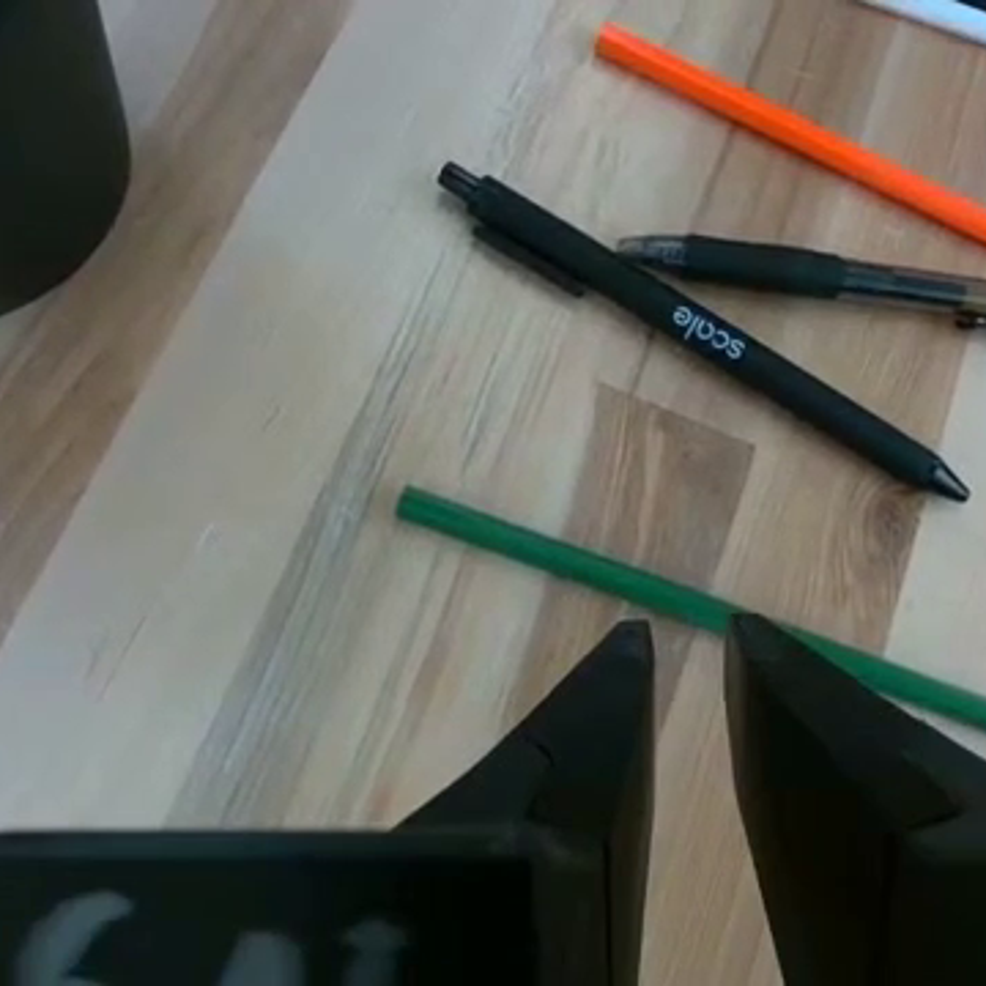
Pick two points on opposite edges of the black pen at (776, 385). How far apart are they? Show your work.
Physical size ≈ 14.7 cm
Opposite edges: (438, 179), (964, 500)
Apparent size = √((964 - 438)² + (500 - 179)²) = 616 px
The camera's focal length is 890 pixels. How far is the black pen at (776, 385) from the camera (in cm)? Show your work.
Distance from the camera = focal length · physical size / apparent size = 890 · 14.7 / 616 = 21.2 cm
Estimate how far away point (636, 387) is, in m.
0.211
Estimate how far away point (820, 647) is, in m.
0.203
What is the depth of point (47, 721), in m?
0.174
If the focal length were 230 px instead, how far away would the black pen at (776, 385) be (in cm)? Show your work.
Distance from the camera = focal length · physical size / apparent size = 230 · 14.7 / 616 = 5.5 cm
